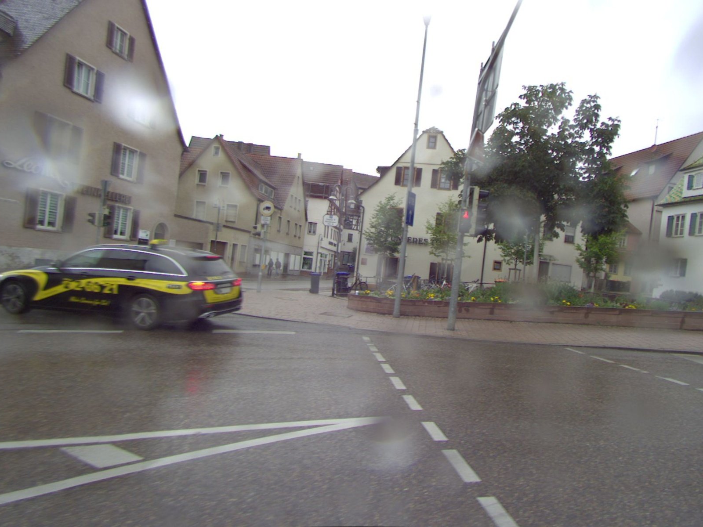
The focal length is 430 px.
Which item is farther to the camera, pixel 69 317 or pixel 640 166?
pixel 640 166

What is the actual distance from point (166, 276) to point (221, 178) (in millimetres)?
35532

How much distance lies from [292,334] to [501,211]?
29.9ft

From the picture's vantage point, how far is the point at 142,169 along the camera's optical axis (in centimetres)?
2525

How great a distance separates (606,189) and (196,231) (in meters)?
25.6

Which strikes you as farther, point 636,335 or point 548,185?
point 548,185

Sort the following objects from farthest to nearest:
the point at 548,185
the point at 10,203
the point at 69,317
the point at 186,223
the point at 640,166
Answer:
the point at 640,166, the point at 186,223, the point at 10,203, the point at 548,185, the point at 69,317

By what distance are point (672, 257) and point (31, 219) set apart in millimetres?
42035

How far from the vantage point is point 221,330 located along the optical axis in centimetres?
779

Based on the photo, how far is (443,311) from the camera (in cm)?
1220

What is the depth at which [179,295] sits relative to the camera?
7.56 metres

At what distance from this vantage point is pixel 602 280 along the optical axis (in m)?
36.6

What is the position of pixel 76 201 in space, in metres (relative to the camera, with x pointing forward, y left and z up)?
(21.45, 13.46, 2.91)

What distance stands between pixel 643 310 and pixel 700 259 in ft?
86.4

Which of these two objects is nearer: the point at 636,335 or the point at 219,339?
the point at 219,339

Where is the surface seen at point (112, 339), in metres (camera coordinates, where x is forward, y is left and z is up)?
(6.71, 3.67, -1.12)

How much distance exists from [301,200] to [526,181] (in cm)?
3905

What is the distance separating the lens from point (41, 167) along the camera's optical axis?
19451 millimetres

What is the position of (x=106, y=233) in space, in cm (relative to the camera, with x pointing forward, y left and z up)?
(2320, 1301, 153)

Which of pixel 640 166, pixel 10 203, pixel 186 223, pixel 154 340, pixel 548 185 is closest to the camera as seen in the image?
pixel 154 340

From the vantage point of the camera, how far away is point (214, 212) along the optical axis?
38.5 metres

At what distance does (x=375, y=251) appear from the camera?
30.3 metres

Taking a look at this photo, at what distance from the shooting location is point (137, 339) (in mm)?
6933
